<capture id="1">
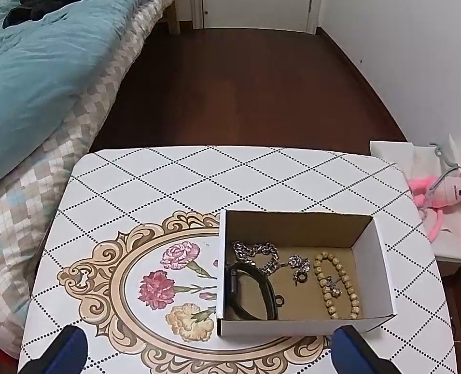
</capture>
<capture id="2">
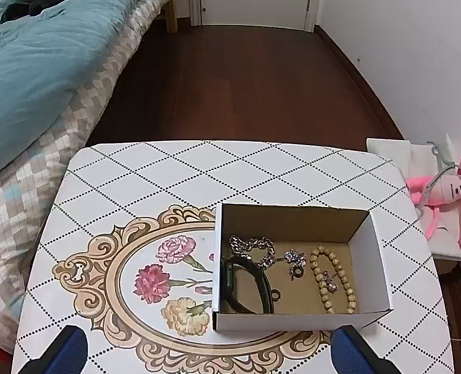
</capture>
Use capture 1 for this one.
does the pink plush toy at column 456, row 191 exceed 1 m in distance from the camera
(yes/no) No.
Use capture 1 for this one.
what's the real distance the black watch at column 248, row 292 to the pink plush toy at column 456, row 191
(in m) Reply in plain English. Straight-line distance, the black watch at column 248, row 292 to the pink plush toy at column 456, row 191: 0.744 m.
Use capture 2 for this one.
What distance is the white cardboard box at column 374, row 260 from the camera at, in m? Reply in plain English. The camera is separated from the white cardboard box at column 374, row 260 by 0.290 m.
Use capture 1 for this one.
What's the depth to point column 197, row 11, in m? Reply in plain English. Along the camera's viewing axis, point column 197, row 11 is 1.905 m out.
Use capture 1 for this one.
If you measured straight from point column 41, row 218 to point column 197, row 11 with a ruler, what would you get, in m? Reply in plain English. Measured in 3D, the distance from point column 41, row 218 to point column 197, row 11 is 2.030 m.
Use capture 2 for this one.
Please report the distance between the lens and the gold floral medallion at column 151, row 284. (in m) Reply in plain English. The gold floral medallion at column 151, row 284 appears at a camera distance of 0.315 m.
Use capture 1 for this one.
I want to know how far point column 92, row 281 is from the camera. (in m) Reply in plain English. Looking through the camera, point column 92, row 281 is about 0.318 m away.
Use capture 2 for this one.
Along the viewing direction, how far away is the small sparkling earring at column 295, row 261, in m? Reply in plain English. The scene depth at the small sparkling earring at column 295, row 261 is 0.339 m.
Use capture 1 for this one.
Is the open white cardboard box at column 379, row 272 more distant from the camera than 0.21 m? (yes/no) Yes.
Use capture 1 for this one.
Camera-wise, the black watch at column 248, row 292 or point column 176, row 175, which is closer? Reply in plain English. Checking the black watch at column 248, row 292 against point column 176, row 175, the one with less depth is the black watch at column 248, row 292.
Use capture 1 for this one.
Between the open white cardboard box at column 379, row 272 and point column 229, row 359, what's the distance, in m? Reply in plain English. Measured in 3D, the distance from the open white cardboard box at column 379, row 272 to point column 229, row 359 is 0.186 m.
